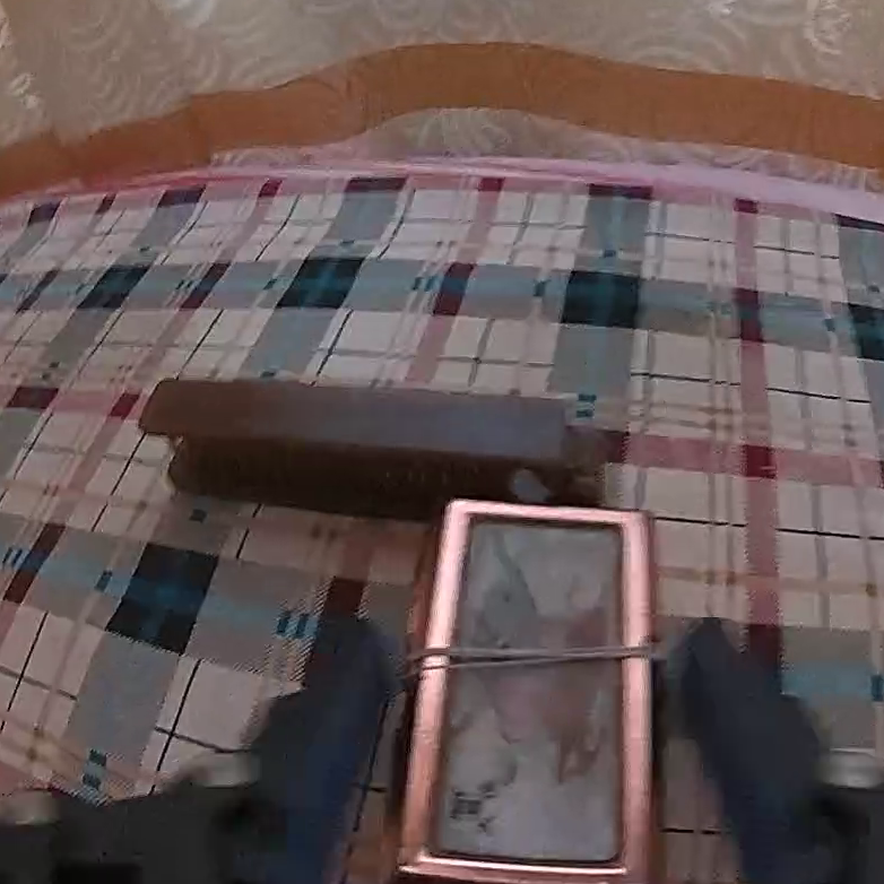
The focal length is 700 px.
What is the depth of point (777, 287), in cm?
19.4
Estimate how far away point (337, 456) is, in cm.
13.0
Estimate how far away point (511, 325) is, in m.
0.185
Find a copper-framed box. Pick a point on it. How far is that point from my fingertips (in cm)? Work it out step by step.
Where the fingertips would meet: at (535, 647), depth ≈ 12.9 cm
Copper-framed box: at (600, 883), depth ≈ 8.7 cm
Ahead = object depth − fingertip depth = 8.7 − 12.9 = -4.2 cm
Right of the fingertips ≈ 0.9 cm
Down from the fingertips ≈ 2.5 cm
Distance = √(ahead² + right² + down²) = √((-4.2)² + 0.9² + 2.5²) = 5.0 cm
